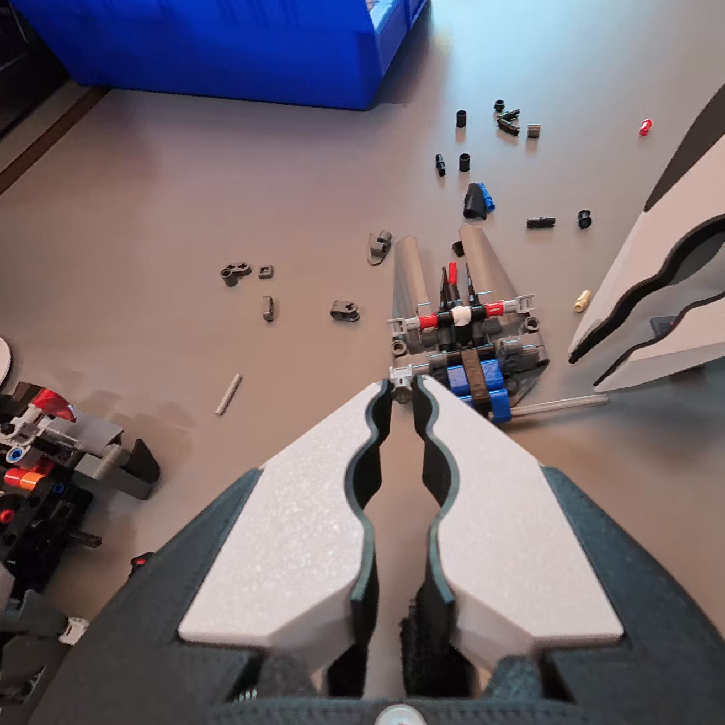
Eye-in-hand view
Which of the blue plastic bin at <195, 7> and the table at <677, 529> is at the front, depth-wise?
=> table
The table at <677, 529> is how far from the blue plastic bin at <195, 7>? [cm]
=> 42.0
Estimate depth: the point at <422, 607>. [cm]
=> 16.3
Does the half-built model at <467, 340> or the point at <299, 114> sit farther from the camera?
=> point at <299, 114>
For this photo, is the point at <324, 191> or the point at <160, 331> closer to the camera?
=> point at <160, 331>
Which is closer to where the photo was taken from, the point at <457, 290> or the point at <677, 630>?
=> point at <677, 630>
